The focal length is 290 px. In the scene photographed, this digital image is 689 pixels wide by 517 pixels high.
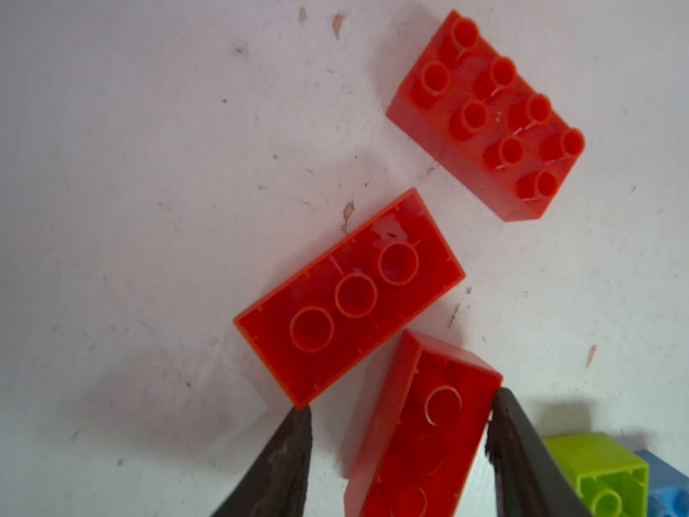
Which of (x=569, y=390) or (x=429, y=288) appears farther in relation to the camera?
(x=569, y=390)

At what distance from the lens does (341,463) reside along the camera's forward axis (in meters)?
0.112

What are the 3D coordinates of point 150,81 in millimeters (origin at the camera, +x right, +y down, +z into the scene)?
(-63, -54, 101)

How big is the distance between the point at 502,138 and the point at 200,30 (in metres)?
0.105

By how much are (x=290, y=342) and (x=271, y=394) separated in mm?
35

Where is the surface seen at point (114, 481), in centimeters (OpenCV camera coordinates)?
(-7.7, 7.1, 10.8)

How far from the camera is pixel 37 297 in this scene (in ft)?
0.338

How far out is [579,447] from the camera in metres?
0.113

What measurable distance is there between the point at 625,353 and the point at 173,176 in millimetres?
198

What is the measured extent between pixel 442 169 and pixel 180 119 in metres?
0.094

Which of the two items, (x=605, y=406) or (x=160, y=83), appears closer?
(x=160, y=83)

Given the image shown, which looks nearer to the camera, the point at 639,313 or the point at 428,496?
the point at 428,496

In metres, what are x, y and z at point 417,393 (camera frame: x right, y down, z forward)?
(0.025, 0.043, 0.097)

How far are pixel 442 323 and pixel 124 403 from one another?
116 millimetres

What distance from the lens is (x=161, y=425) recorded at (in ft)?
0.355

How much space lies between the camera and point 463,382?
9.4 centimetres

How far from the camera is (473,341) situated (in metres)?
0.115

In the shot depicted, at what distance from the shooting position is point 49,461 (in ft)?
0.350

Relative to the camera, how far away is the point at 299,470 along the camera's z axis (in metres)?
0.080

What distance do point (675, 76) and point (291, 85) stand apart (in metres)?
0.169

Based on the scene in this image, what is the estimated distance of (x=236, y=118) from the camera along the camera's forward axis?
0.339ft
